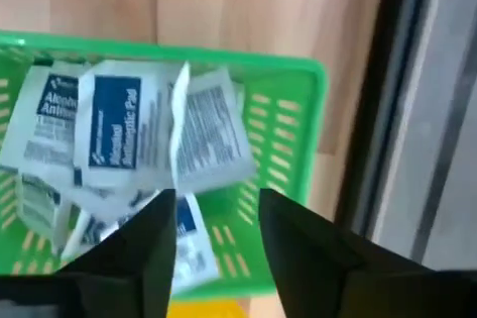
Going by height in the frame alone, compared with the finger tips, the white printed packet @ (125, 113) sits higher.
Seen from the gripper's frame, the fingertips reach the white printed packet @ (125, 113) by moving 3.8 cm left, 2.5 cm up and 3.0 cm forward.
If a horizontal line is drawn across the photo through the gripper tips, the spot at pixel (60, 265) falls below it.
